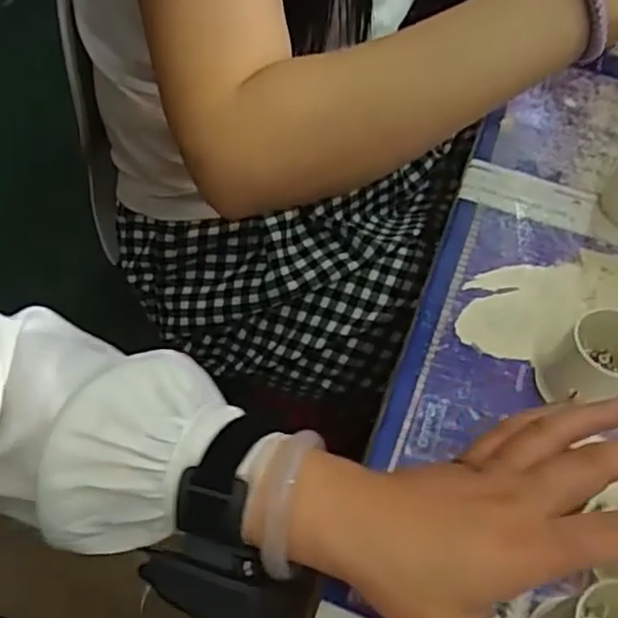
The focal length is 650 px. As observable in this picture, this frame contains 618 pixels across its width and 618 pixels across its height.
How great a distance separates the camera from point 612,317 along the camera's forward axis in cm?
40.5

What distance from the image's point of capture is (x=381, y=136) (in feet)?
1.300

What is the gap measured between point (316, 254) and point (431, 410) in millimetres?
223

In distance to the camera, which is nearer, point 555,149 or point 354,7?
point 354,7

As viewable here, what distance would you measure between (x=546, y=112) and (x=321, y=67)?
32.1cm

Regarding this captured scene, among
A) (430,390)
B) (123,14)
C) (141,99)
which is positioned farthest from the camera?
(141,99)

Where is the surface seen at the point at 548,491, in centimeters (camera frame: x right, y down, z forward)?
(10.1, 7.9, 28.5)

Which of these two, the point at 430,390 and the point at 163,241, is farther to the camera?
the point at 163,241

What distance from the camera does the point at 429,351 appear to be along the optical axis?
43.7 cm

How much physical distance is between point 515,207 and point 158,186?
0.998 feet

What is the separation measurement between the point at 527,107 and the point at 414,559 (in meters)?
0.480

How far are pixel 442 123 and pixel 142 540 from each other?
0.942 feet

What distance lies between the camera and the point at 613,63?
654 mm

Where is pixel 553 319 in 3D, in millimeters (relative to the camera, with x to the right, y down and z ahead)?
(165, 9, 462)

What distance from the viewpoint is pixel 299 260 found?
0.589 m

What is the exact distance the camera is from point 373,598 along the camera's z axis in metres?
0.275

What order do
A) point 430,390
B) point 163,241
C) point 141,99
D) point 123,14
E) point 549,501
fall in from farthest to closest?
point 163,241 → point 141,99 → point 123,14 → point 430,390 → point 549,501

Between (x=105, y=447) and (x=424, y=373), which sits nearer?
(x=105, y=447)

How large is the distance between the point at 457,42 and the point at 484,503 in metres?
0.239

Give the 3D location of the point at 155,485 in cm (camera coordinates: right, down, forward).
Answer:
(-7.4, 8.5, 30.0)

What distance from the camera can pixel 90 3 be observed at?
50.9cm

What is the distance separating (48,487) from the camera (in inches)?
12.02

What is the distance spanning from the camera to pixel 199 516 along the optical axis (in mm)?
298
